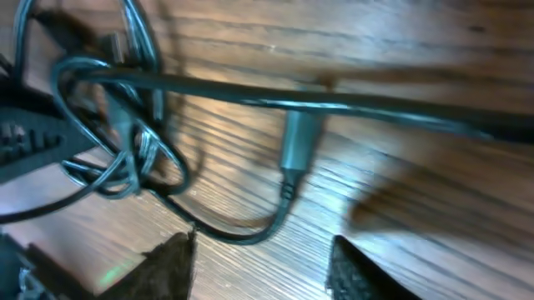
With respect to the gripper tips, the lateral displacement of the slim plug seen at (297, 146) is 0.011 m to the right.
Looking down the gripper's axis, the fingertips are behind the slim plug seen at (297, 146) by 0.011 m.
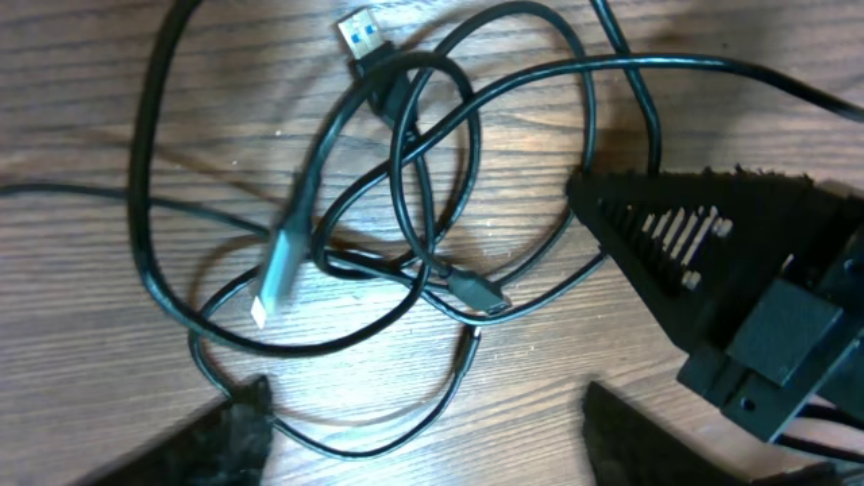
With respect to the gripper tips, the lateral displacement of the small connector seen at (481, 292) is 0.022 m to the right.
Looking down the gripper's axis, the fingertips are behind the blue-tipped USB plug seen at (361, 31) by 0.092 m.
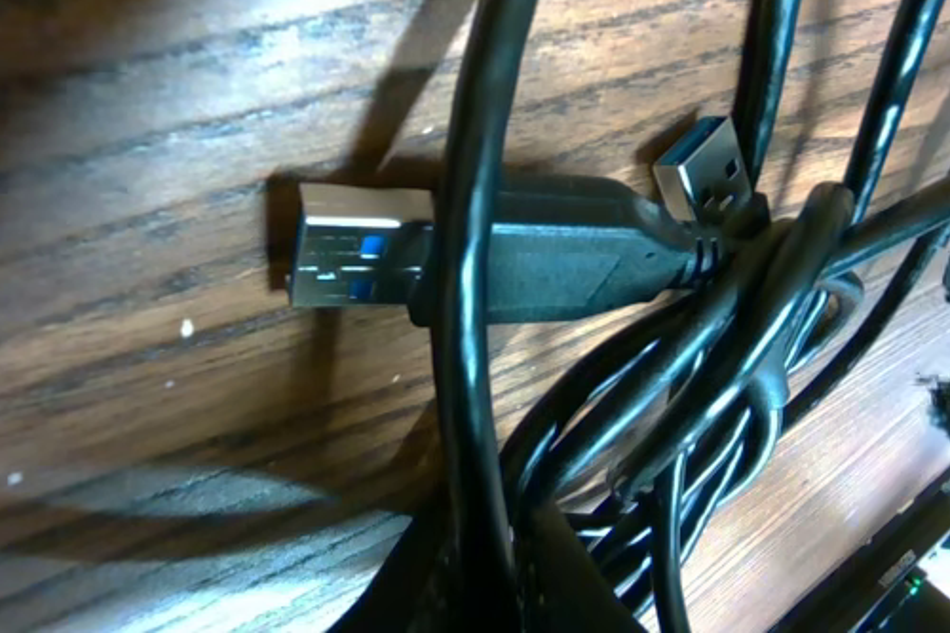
With respect to the gripper tips, the lateral displacement of the silver USB plug seen at (342, 261) is 0.013 m to the left.
